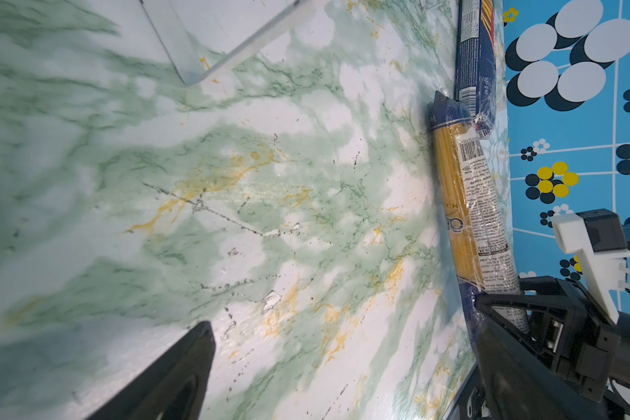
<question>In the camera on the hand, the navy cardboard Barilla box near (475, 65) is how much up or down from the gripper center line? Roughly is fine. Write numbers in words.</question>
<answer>Five centimetres up.</answer>
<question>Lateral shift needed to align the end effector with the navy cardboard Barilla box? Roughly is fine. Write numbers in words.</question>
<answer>Eighteen centimetres to the right.</answer>
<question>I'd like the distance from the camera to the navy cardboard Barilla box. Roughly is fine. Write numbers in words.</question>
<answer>Thirty-six centimetres.</answer>
